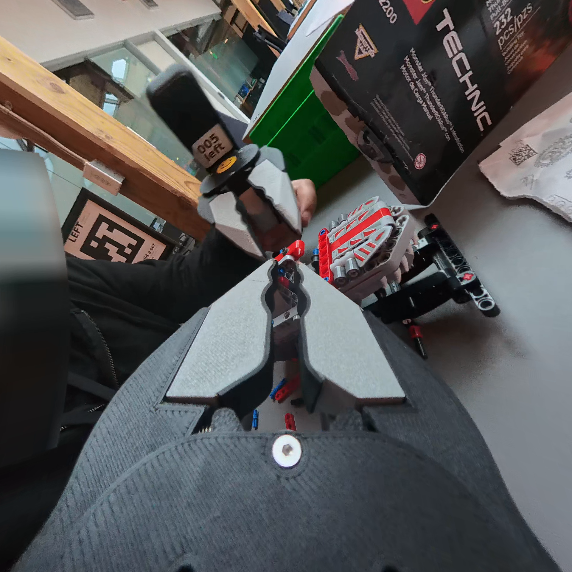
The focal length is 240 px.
The straight-line distance between the box at pixel (433,102) and the loose pins at pixel (283,390) is 262 millimetres.
Measured from the camera, the loose pins at pixel (283,390) is 233 millimetres away.
The box at pixel (433,102) is more remote from the camera than the surface at (451,385) by 32 millimetres.
The camera sees the surface at (22,11) at a depth of 2467 millimetres.
